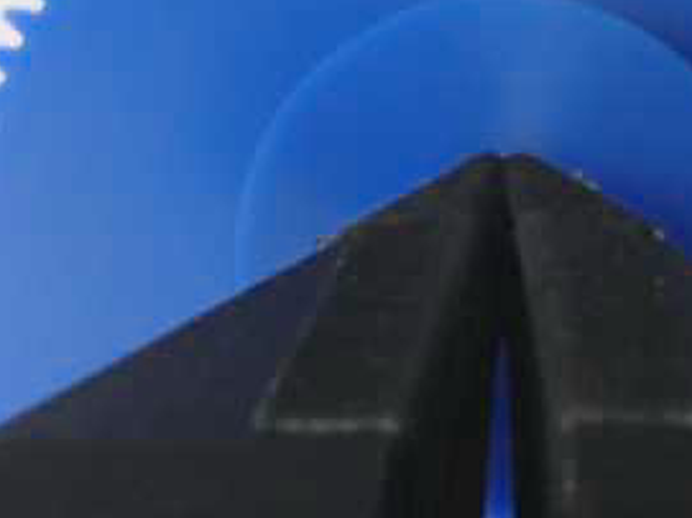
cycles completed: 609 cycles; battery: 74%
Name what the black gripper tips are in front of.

a smooth blue surface

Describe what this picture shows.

Two black gripper fingers meet at their tips in front of a smooth blue surface with a faint circular outline, and a bit of white jagged marking shows in the top left corner.

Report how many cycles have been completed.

609 cycles have been completed.

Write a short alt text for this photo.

Black gripper tips over a blue surface

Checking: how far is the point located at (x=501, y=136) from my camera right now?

16.3 cm

